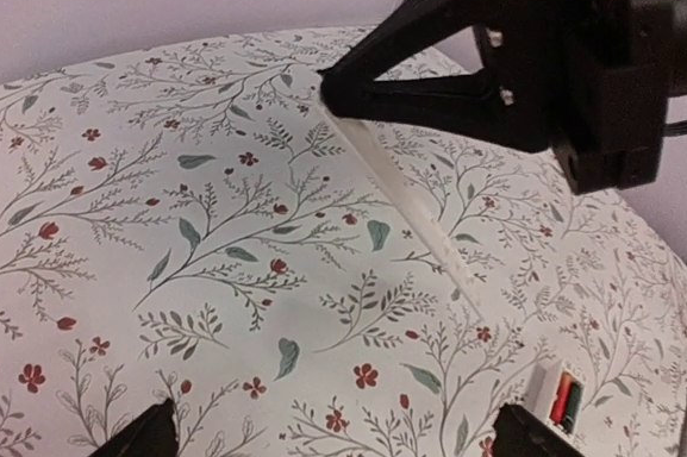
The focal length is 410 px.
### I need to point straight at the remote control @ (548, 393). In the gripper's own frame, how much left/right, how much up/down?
right 15.2 cm, down 12.7 cm

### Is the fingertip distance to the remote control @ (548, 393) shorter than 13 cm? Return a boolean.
false

